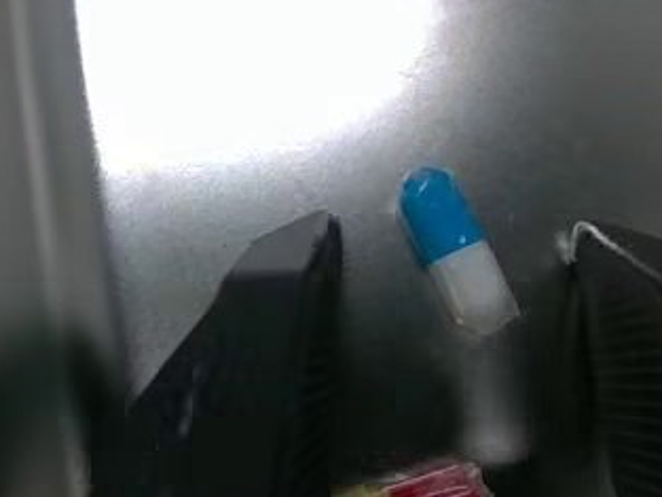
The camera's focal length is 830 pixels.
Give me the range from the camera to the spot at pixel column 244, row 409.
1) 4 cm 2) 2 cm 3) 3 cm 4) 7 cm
4)
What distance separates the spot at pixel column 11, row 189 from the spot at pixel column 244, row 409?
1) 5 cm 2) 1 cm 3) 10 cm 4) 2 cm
1)
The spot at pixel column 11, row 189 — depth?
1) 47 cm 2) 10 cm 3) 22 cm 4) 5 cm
2)
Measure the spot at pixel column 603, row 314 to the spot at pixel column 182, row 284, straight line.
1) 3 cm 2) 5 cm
2)
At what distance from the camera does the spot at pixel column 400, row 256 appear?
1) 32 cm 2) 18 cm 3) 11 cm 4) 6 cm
3)
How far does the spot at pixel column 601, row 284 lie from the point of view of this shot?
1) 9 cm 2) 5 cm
1)
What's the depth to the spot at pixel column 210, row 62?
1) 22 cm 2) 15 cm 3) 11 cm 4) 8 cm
3)
